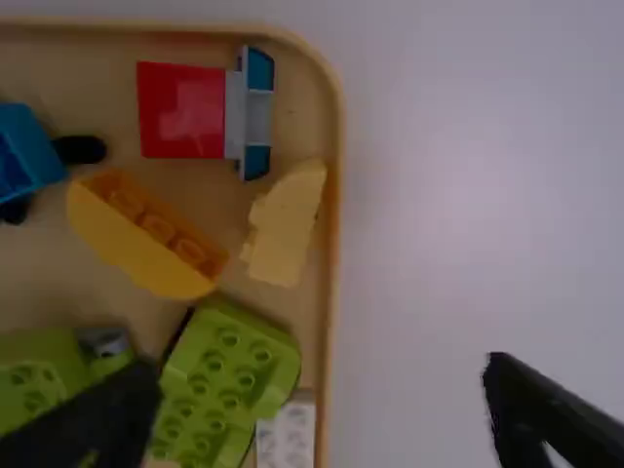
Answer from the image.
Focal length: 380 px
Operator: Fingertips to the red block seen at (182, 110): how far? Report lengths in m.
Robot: 0.096
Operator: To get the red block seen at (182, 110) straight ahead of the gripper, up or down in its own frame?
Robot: up
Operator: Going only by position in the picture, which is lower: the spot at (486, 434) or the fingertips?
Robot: The spot at (486, 434).
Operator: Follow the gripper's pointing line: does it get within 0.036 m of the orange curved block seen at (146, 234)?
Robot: No.
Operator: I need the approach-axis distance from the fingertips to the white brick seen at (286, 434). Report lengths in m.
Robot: 0.063
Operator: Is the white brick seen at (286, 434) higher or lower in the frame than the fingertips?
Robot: Lower.
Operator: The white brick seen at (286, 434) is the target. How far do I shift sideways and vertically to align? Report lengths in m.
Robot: left: 0.019, down: 0.108
